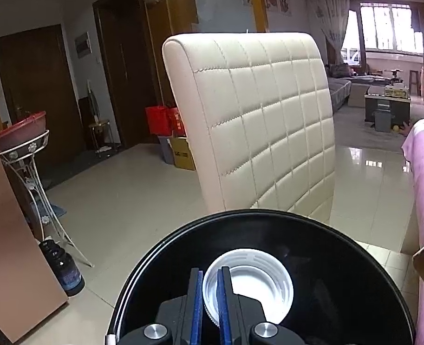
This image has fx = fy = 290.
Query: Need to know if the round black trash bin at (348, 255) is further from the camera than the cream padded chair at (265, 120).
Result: no
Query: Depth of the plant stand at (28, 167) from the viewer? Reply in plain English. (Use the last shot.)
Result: About 4.1 feet from the camera.
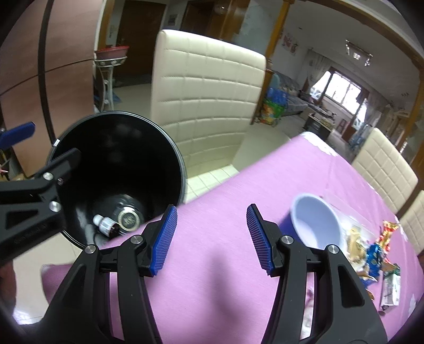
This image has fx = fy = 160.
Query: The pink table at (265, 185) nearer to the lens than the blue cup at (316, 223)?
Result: no
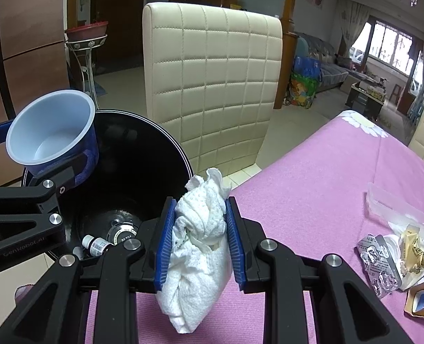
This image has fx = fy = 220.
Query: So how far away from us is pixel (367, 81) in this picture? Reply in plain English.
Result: About 10.8 feet.
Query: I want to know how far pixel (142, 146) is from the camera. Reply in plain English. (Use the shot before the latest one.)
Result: Maybe 0.9 feet.
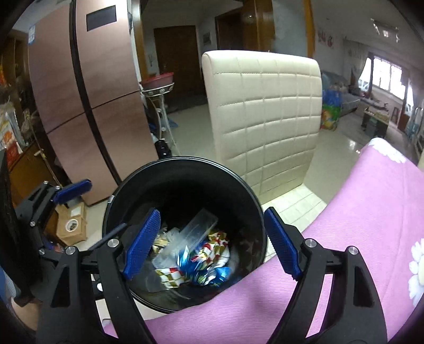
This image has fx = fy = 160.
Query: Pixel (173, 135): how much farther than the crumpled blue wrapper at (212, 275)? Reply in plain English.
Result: Estimated 6.3 feet.
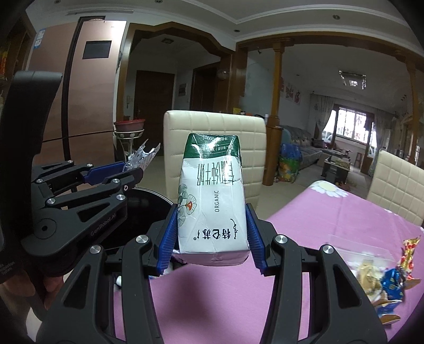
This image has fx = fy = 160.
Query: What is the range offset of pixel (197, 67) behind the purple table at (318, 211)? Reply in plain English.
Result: Something like 9.1 feet.
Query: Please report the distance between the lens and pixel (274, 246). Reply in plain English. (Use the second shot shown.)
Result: Around 0.2 feet.
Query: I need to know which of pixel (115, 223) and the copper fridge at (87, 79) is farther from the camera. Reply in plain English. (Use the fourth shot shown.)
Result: The copper fridge at (87, 79), by depth.
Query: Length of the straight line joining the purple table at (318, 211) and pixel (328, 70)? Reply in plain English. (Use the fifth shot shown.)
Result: They're about 13.5 feet apart.
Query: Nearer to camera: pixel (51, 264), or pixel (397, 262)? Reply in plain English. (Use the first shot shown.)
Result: pixel (397, 262)
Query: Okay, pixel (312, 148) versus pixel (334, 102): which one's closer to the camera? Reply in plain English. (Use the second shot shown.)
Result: Pixel (312, 148) is closer.
